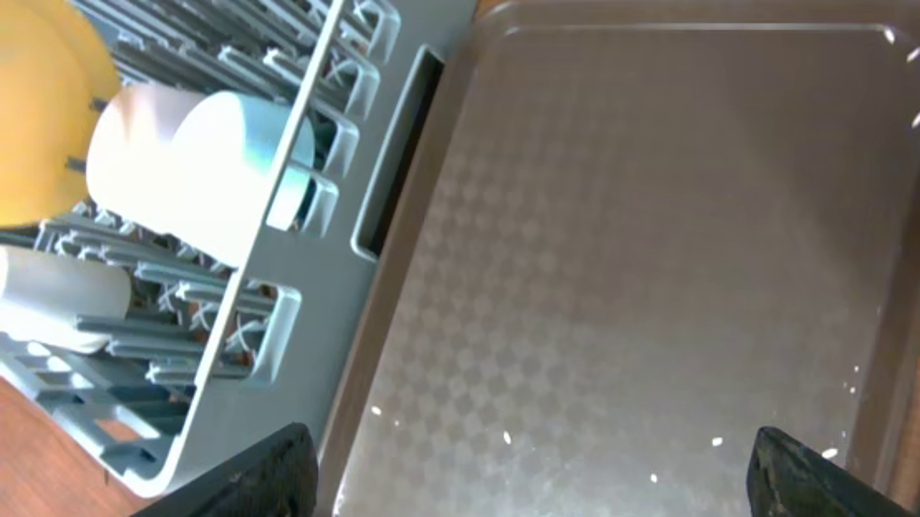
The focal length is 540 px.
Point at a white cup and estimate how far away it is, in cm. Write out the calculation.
Pixel: (57, 289)
Opposite edges: (51, 343), (68, 257)
Span in the image = sqrt((68 - 51)**2 + (343 - 257)**2) = 88 px
Real span ~ 6.7 cm
Depth = focal length * real span / span in the image = 540 * 6.7 / 88 = 41.1 cm
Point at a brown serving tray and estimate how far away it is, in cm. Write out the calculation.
Pixel: (657, 277)
Opposite edges: (393, 225), (918, 355)
Span in the image = sqrt((918 - 393)**2 + (355 - 225)**2) = 541 px
Real span ~ 30.1 cm
Depth = focal length * real span / span in the image = 540 * 30.1 / 541 = 30.0 cm
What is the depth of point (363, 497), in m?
0.34
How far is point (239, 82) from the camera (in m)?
0.42
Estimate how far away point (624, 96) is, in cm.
32.3
